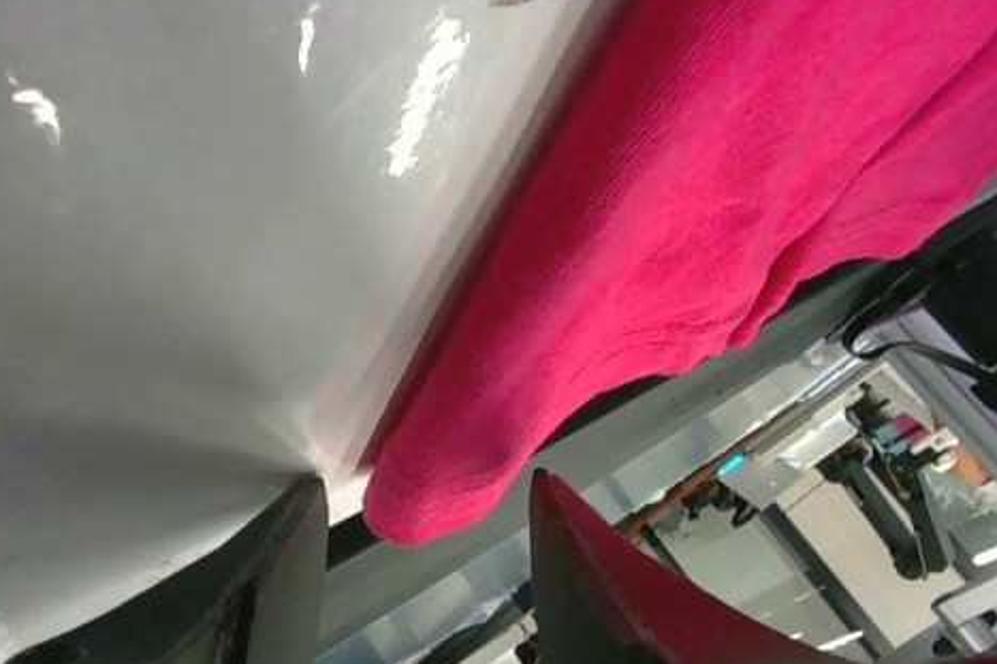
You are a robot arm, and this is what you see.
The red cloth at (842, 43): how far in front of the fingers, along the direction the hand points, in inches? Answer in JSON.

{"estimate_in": 0.5}

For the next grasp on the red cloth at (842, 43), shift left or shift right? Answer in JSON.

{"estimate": "right"}

